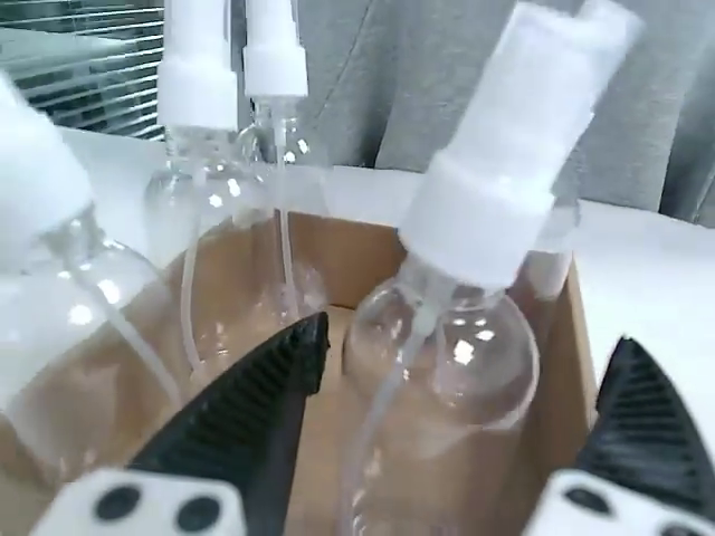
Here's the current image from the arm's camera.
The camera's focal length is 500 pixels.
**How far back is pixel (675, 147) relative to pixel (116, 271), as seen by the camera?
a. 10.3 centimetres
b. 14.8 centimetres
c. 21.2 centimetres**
c.

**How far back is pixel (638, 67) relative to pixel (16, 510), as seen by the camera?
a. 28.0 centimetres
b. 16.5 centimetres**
b.

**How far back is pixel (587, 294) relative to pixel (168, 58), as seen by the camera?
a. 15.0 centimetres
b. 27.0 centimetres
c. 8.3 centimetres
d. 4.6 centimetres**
a.

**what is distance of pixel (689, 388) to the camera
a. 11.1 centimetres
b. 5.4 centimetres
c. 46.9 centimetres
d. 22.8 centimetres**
d.

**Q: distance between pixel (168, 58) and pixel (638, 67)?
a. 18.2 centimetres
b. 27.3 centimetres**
b.

